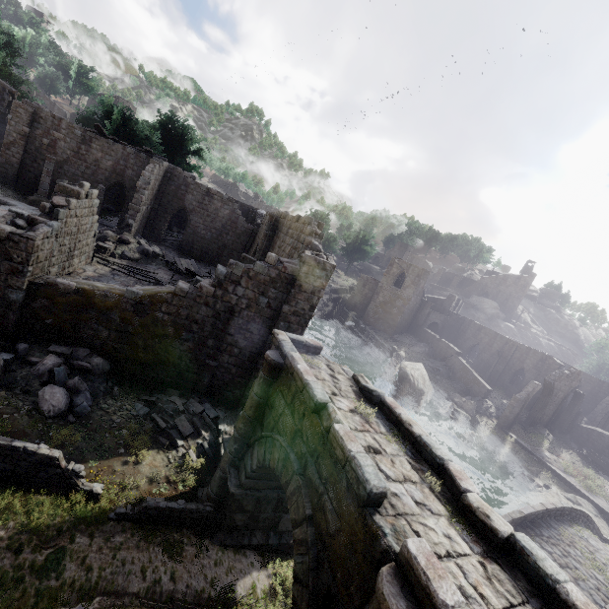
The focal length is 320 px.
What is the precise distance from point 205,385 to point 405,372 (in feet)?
79.8

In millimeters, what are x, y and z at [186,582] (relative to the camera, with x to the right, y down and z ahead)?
(-2708, 6412, 7220)

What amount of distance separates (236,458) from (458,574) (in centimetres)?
619

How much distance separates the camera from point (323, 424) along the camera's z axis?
585 centimetres

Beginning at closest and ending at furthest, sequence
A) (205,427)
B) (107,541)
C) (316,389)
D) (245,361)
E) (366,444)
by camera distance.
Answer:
(366,444)
(316,389)
(107,541)
(205,427)
(245,361)

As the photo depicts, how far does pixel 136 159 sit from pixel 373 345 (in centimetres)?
3500

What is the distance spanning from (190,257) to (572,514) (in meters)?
31.8

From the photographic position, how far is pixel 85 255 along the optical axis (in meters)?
16.2

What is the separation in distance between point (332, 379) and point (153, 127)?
5357 cm

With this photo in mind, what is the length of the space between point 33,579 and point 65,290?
8.25 metres

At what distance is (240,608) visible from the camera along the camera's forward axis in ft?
24.3

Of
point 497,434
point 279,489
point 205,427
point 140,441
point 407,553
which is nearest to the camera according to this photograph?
point 407,553

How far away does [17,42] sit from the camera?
3522 cm

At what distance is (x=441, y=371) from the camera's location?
132 feet

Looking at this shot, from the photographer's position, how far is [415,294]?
4761 centimetres

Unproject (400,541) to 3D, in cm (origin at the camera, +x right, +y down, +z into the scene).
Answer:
(125, 309, 406)

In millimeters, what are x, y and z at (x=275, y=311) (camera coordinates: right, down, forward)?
(-1200, 316, 13080)

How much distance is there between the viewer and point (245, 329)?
13.0m

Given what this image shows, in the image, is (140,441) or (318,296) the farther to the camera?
(318,296)

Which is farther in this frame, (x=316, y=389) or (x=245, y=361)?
(x=245, y=361)

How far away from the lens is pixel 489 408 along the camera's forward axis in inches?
1345

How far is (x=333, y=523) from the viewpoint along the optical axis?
4852mm

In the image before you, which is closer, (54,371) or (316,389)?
(316,389)
